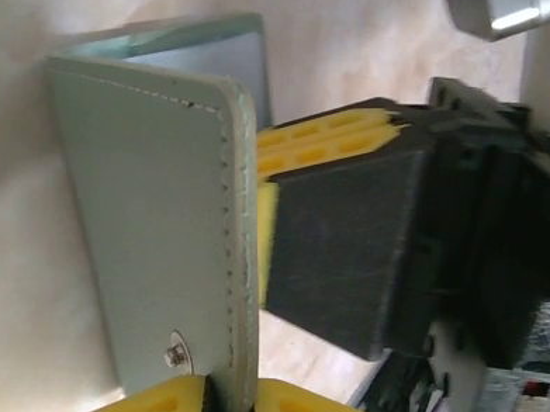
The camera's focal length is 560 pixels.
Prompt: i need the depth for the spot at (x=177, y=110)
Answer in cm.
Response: 7.9cm

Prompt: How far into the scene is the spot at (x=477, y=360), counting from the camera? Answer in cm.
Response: 12.9cm

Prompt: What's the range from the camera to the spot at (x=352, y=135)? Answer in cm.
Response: 14.5cm

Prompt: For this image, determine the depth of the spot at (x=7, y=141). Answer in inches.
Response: 4.7in

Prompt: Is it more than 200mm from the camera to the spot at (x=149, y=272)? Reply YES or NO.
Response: NO

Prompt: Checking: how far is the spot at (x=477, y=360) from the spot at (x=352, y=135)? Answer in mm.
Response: 61mm

